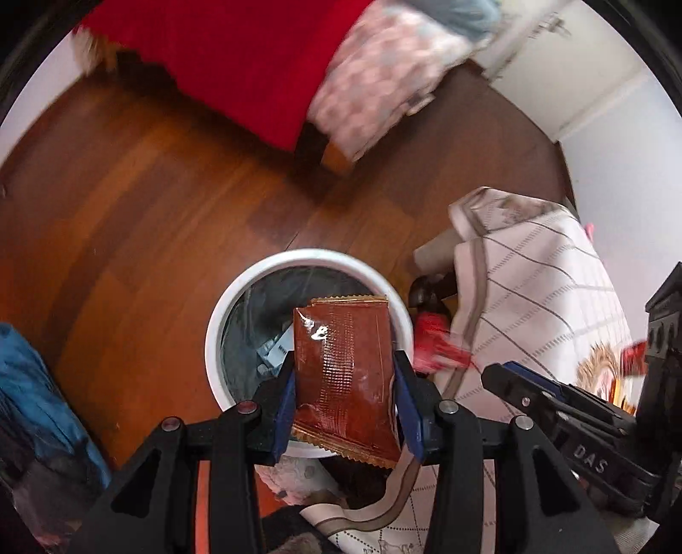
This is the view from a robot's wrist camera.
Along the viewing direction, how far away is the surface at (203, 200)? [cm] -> approximately 55.6 cm
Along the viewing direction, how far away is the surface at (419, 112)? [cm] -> approximately 90.3 cm
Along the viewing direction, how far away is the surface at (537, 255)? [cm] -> approximately 29.2 cm
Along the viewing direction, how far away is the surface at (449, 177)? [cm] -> approximately 83.6 cm
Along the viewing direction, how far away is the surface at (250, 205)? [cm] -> approximately 59.1 cm
